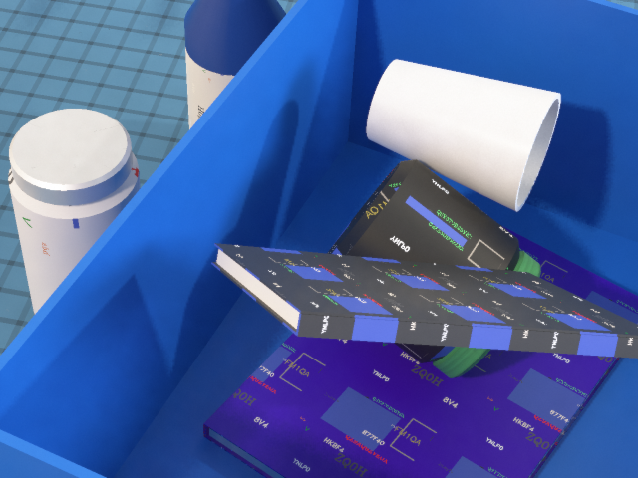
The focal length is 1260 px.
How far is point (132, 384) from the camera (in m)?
0.660
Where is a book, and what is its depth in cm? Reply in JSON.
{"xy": [423, 303], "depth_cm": 54.4}
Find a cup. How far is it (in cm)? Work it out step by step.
Location: (466, 127)
Edge pixels: (440, 173), (478, 77)
Apparent size = sqrt((478 - 440)**2 + (173 - 77)**2) = 103 px
Real size ~ 5.6 cm
Depth = focal length * real size / apparent size = 1260 * 5.6 / 103 = 68.5 cm
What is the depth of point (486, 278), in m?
0.628
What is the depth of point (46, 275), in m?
0.692
